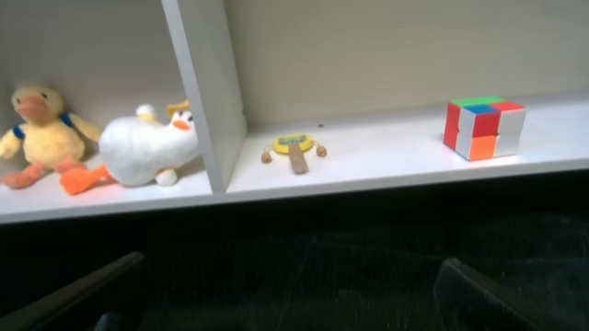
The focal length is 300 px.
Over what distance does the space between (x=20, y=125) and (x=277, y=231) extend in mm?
352

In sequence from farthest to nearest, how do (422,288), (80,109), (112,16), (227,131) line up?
(80,109), (112,16), (227,131), (422,288)

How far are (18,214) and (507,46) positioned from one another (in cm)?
65.3

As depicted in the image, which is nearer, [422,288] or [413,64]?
[422,288]

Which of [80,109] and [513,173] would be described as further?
[80,109]

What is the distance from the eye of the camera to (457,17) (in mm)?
413

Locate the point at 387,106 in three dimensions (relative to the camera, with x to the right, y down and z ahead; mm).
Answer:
(149, -98, 472)

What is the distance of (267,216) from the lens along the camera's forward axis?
410 mm

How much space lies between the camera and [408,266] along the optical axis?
0.318 m

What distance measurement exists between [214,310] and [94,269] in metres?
0.179

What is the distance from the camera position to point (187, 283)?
328 millimetres

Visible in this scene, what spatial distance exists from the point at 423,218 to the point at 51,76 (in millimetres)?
531

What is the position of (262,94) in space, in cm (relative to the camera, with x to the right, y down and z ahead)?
(-4.5, -11.2, 45.5)

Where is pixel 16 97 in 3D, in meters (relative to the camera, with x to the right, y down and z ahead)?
(-0.342, -0.087, 0.370)

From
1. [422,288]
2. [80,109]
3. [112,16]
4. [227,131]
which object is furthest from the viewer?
[80,109]

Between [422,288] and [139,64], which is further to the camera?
[139,64]

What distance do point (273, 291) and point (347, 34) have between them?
0.346 m

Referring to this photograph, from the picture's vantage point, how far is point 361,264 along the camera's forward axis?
32.6 cm

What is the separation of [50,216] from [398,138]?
0.410 m

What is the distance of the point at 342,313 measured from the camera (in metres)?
0.278

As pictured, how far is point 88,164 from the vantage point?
0.395 m

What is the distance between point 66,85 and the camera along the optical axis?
1.362 feet

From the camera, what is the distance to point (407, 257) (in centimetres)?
32.8
